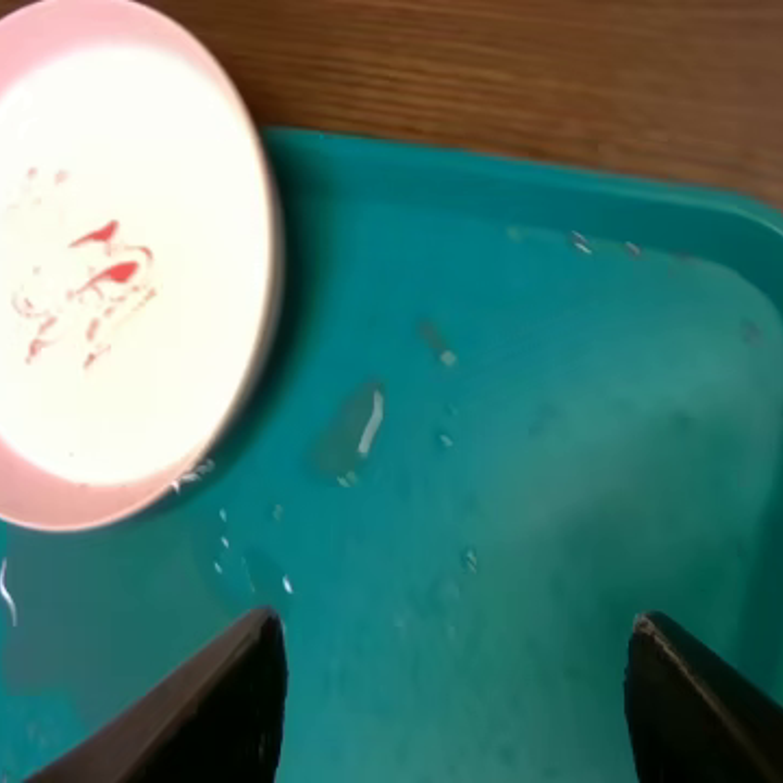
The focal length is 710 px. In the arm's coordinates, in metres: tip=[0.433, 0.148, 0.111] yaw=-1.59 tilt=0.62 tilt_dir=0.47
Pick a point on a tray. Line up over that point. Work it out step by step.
Tray: at (590, 455)
Going straight down, the gripper lands at: (579, 551)
Gap right in the picture: about 0.003 m
Gap up in the picture: about 0.027 m
Picture right, in the arm's axes = (cos(yaw), sin(yaw)) = (cos(-1.59), sin(-1.59)) = (-0.019, -1.000)
Picture up, in the arm's axes = (-sin(yaw), cos(yaw)) = (1.000, -0.019)
Move = gap right * picture right + gap up * picture up = 0.003 * (-0.019, -1.000) + 0.027 * (1.000, -0.019) = (0.027, -0.004) m
Goal = tip + move = (0.433, 0.148) + (0.027, -0.004) = (0.460, 0.144) m
Length of the move = sqrt(0.027^2 + (-0.004)^2) = 0.027 m
Lined up before the move (within 0.02 m)? 0.027 >= 0.02, so no
